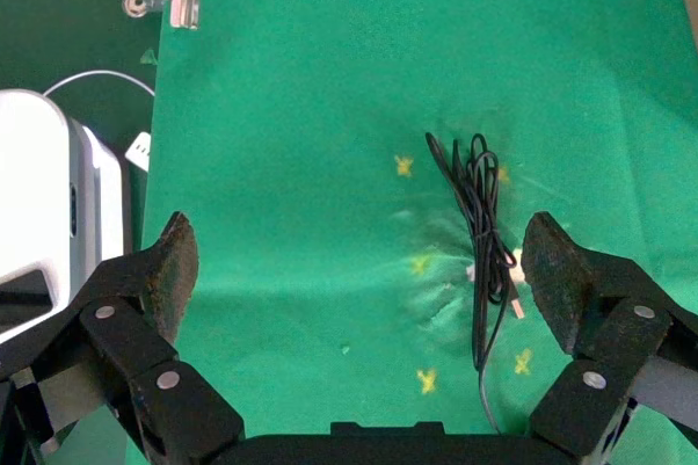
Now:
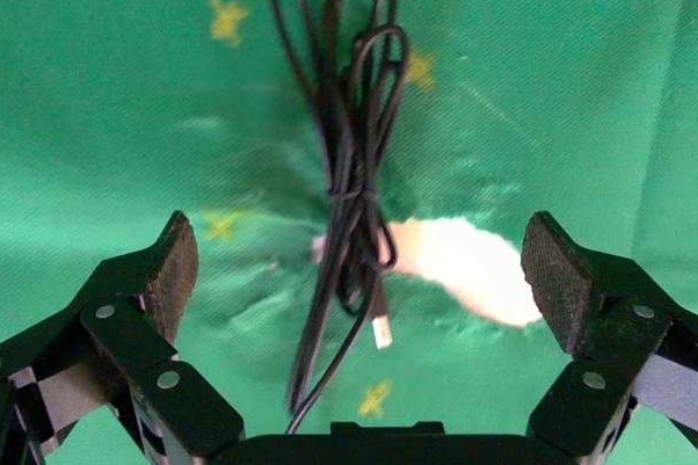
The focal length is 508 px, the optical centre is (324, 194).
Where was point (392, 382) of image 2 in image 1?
[530, 350]
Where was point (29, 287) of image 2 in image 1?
[323, 313]
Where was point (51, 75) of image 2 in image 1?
[326, 203]
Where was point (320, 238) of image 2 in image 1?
[470, 266]
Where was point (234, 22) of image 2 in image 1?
[407, 165]
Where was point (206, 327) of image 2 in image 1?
[419, 325]
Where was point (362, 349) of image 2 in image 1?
[508, 328]
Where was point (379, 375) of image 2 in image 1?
[522, 345]
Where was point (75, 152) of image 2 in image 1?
[341, 238]
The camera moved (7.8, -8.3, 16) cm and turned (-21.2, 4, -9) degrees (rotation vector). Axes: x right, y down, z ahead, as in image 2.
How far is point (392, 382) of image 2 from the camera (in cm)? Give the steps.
Same point in image 1: (530, 350)
Lens distortion: small
Corrected for the turn = (530, 350) rotated by (21.2, -4, 9) degrees = (470, 182)
Disparity in y = 182 − 382 = -200 px
Pixels from centre = 182 − 194 = -12 px
Depth = (focal length × move down − pixels from centre × move ahead) / disparity = (508 × (-8.3) − (-12) × 16) / (-200) = (-4216.4 − (-192)) / (-200) = -4024.4 / (-200) = 20.1 cm
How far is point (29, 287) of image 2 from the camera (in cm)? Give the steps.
Same point in image 1: (323, 313)
Lens distortion: small
Corrected for the turn = (323, 313) rotated by (21.2, -4, 9) degrees = (284, 119)
Disparity in x = 284 − 29 = 255 px
Pixels from centre = 284 − 324 = -40 px
Depth = (focal length × move right − pixels from centre × move ahead) / disparity = (508 × 7.8 − (-40) × 16) / 255 = (3962.4 − (-640)) / 255 = 4602.4 / 255 = 18.0 cm
